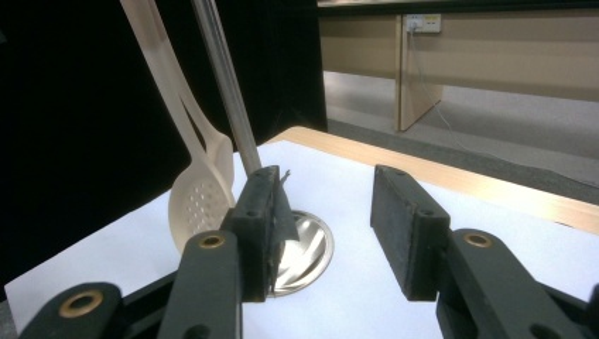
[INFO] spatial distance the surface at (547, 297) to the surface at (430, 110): 7ft
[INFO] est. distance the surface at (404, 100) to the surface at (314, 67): 2ft
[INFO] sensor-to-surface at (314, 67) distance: 5ft
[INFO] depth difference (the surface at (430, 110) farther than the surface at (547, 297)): 7ft
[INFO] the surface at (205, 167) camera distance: 1ft
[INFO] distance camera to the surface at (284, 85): 5ft
